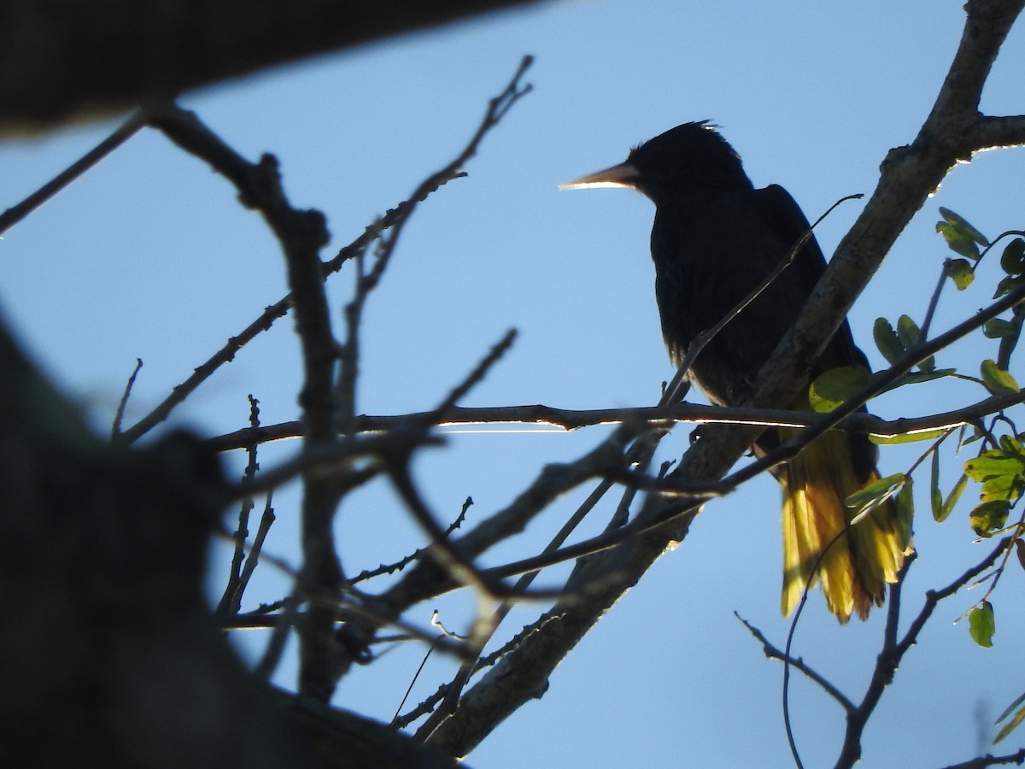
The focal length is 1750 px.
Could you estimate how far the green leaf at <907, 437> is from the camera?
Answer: 1118 millimetres
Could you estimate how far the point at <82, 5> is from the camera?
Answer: 697 millimetres
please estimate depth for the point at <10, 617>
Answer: 699 millimetres
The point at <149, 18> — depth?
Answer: 698 millimetres
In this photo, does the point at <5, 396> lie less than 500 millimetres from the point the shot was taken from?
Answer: No
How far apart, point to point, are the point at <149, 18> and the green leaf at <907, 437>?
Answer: 605 millimetres
